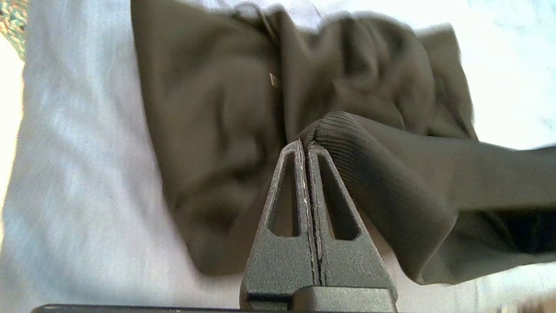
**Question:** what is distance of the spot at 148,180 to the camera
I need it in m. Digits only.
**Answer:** 0.310

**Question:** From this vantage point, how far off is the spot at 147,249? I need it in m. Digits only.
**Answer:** 0.293

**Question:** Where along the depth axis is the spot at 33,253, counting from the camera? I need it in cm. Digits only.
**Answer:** 27.3

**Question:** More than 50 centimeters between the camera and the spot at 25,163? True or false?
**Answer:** false

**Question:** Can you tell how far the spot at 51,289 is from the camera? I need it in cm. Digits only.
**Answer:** 26.5

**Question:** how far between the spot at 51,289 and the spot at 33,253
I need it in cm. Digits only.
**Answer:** 4.1

